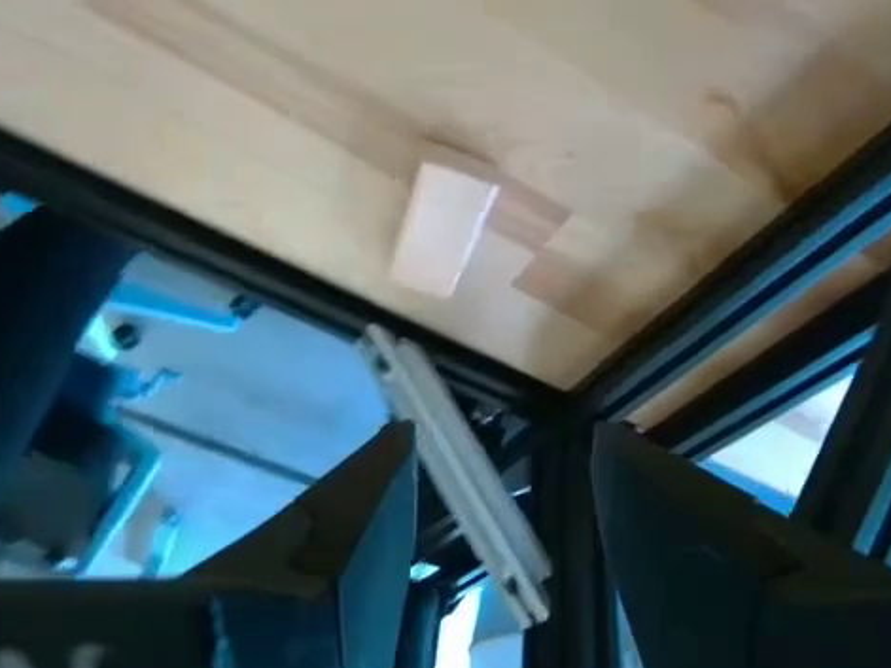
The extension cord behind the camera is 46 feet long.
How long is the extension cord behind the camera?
46 feet
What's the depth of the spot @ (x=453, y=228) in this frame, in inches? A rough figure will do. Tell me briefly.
The depth of the spot @ (x=453, y=228) is 9 inches.
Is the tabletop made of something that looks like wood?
Yes, the surface has a light wood look with visible grain.
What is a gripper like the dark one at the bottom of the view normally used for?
Grasping and holding objects
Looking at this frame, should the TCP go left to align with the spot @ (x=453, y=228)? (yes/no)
Yes.
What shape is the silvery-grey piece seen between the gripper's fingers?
It is a long, straight, narrow bar.
